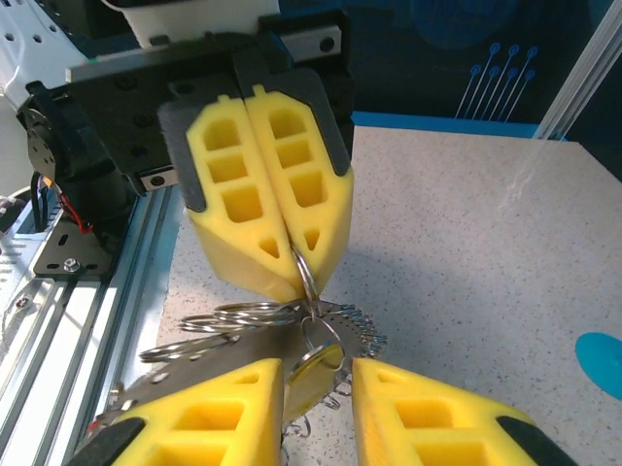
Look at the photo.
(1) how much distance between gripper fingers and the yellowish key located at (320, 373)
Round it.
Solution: 2 centimeters
